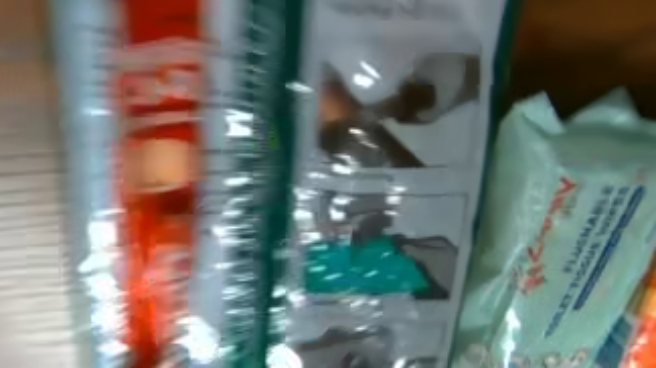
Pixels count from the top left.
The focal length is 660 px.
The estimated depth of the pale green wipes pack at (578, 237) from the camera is 0.233 m.
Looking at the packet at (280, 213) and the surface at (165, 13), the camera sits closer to the surface at (165, 13).
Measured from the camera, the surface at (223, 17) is 0.191 m away.
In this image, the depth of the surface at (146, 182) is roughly 0.194 m.
